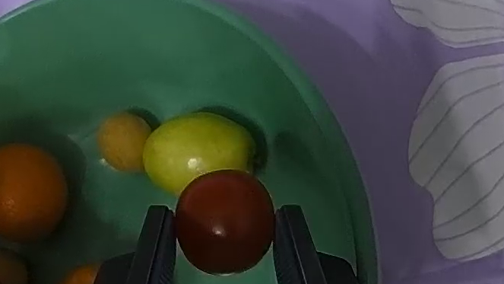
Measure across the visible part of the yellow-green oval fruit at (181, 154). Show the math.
Physical span ≈ 4.5 cm
Opposite edges: (143, 167), (249, 132)
Apparent span = √((249 - 143)² + (167 - 132)²) = 112 px
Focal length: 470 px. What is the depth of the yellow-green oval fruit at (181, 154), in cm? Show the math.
Depth = focal length · physical span / apparent span = 470 · 4.5 / 112 = 18.9 cm
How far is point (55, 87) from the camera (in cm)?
19.8
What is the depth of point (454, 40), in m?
0.195
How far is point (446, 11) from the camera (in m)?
0.202
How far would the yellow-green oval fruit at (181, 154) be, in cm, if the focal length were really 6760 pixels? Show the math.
Depth = focal length · physical span / apparent span = 6760 · 4.5 / 112 = 271.6 cm
